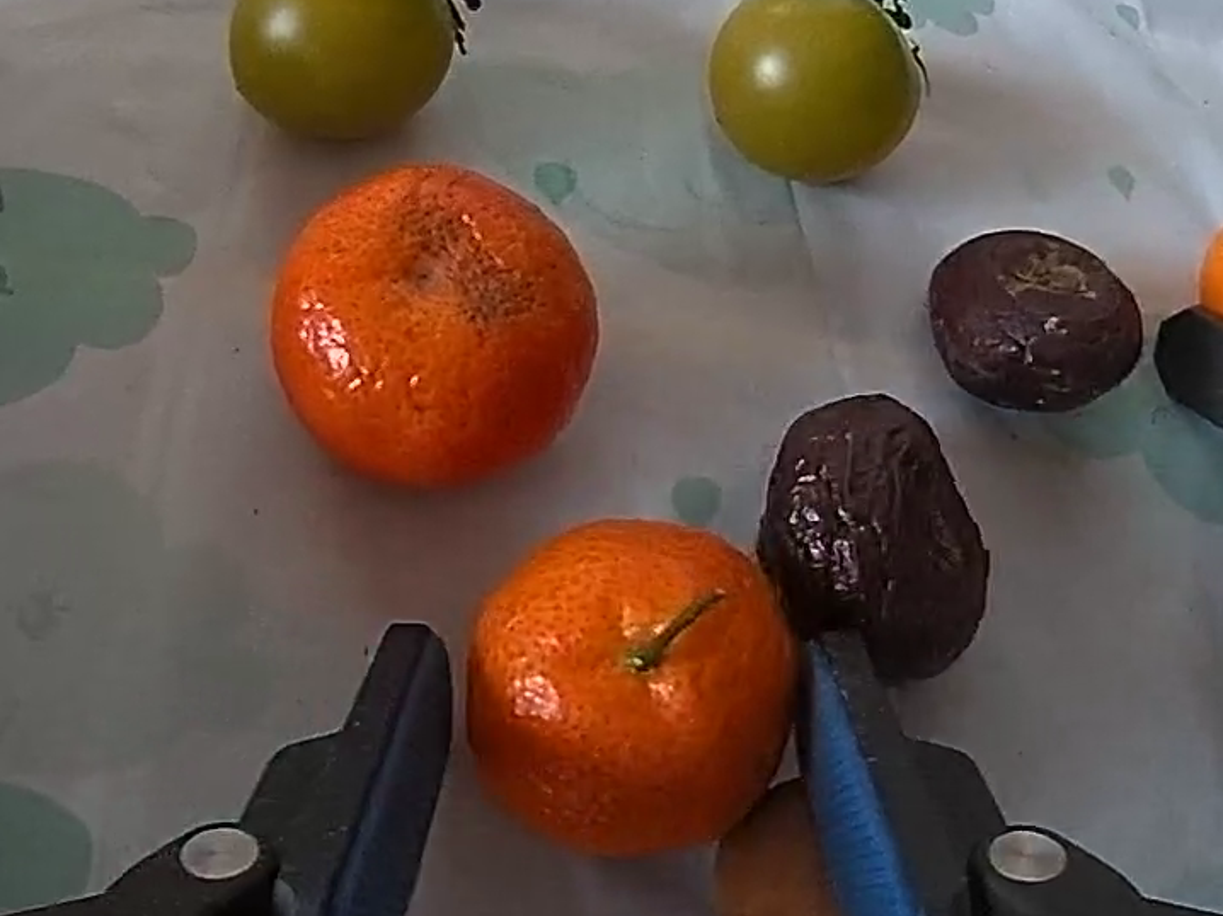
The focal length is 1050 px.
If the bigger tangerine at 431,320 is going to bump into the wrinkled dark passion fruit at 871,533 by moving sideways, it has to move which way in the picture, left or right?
right
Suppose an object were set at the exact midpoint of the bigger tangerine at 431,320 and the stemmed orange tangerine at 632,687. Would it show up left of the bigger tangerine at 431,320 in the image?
no
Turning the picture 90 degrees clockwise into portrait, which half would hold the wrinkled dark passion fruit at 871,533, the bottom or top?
bottom
